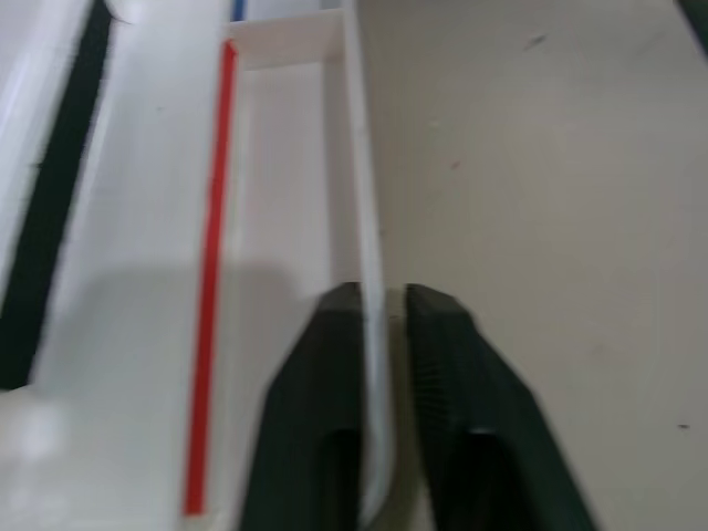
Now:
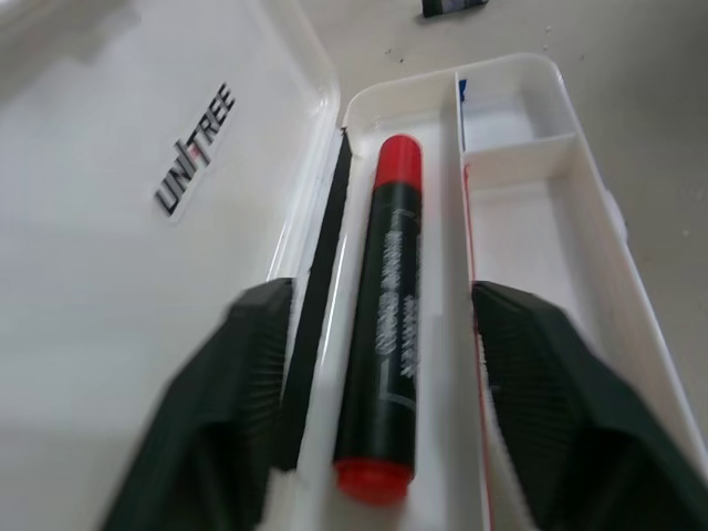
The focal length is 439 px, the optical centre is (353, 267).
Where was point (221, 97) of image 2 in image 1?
out of view
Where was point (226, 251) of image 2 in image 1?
out of view
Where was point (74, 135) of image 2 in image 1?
out of view
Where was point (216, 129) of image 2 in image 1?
out of view
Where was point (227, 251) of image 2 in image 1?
out of view
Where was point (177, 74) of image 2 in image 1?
out of view
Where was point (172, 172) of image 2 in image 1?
out of view
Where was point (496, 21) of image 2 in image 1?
out of view
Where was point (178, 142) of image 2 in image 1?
out of view
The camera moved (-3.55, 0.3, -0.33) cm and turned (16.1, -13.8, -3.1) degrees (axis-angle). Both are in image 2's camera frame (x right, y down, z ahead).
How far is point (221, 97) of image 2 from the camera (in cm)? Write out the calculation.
In image 1: out of view, so can't triangulate
Depth: about 12.7 cm
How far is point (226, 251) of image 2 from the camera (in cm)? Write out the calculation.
In image 1: out of view, so can't triangulate
Depth: about 11.8 cm
